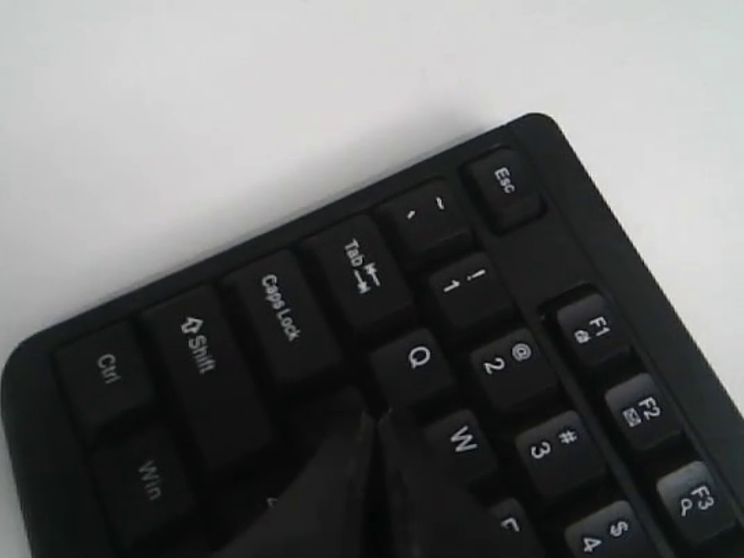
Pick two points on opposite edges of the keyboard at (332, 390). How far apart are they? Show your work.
Actual span ≈ 15.0 cm
Edges: (2, 390), (723, 390)
Span in the image = 723 - 2 = 721 px
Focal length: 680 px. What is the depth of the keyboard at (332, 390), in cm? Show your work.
Distance = focal length × actual span / span in the image = 680 × 15.0 / 721 = 14.1 cm
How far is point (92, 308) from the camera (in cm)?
16.2
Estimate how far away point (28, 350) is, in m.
0.15
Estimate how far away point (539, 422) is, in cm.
13.7
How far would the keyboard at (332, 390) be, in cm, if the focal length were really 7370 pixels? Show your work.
Distance = focal length × actual span / span in the image = 7370 × 15.0 / 721 = 153.3 cm
